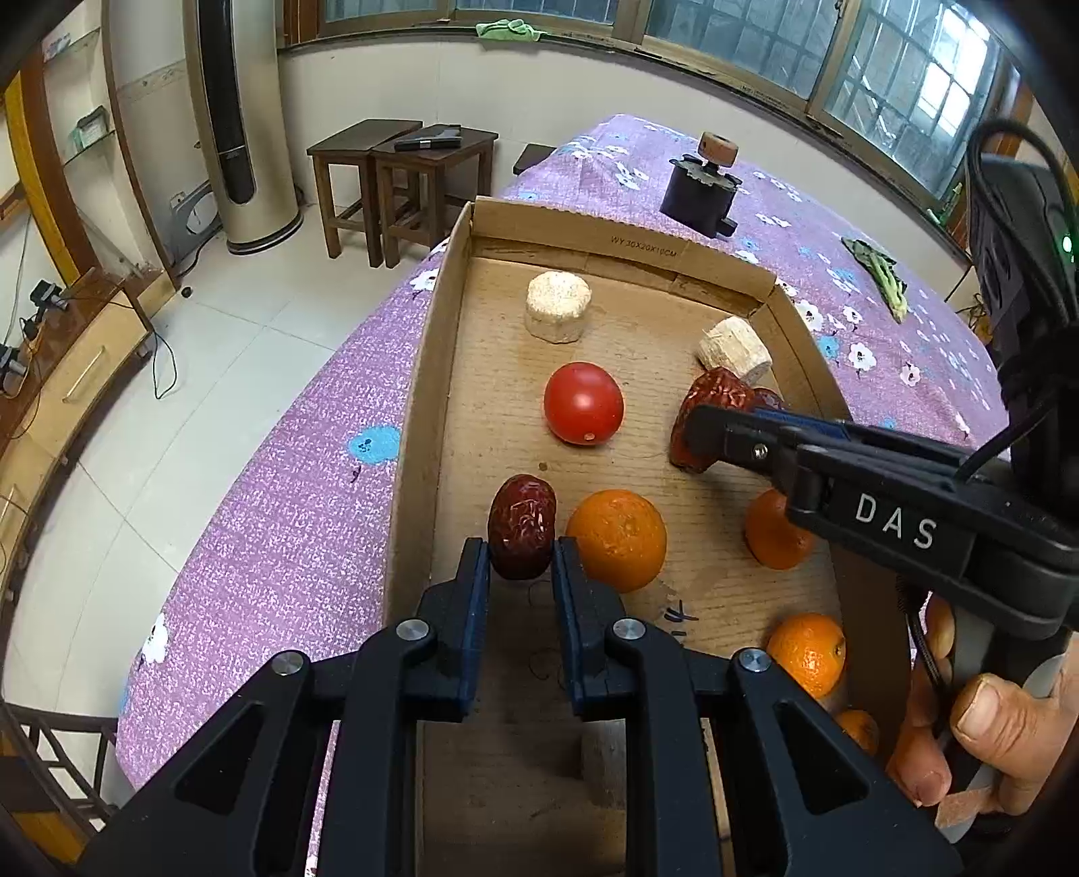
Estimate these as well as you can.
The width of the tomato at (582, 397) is 0.03 metres.
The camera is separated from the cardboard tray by 0.10 metres.
